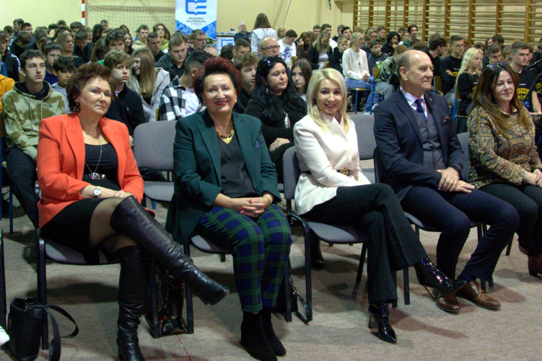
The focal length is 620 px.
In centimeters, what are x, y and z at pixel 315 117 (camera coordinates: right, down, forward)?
(21, -31, 299)

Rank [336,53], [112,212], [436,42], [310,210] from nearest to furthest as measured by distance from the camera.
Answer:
[112,212], [310,210], [436,42], [336,53]

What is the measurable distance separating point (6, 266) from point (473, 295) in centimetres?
237

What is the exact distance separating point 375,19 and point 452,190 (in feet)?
35.2

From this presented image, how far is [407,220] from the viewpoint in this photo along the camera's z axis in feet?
8.79

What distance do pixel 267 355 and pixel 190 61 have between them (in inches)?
93.6

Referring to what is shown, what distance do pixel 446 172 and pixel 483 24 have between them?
7840mm

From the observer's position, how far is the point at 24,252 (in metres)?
3.44

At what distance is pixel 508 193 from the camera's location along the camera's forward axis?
3.14 m

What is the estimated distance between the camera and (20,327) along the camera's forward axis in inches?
89.2

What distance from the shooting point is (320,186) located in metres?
2.91

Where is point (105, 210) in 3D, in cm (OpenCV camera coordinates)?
(-64, 12, 237)

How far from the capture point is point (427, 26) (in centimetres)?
1144

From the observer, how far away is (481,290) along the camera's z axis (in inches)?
120

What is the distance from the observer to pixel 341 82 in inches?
118

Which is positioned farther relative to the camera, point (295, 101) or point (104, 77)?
point (295, 101)

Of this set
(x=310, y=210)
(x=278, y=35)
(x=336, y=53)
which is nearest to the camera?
(x=310, y=210)

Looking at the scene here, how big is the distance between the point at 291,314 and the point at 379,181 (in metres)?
0.90

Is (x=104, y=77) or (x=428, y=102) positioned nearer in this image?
(x=104, y=77)

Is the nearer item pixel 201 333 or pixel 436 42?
pixel 201 333

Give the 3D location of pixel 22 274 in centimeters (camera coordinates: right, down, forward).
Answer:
(-127, 48, 313)

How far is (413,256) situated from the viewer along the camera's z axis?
264cm

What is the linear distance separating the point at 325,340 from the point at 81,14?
1334 centimetres
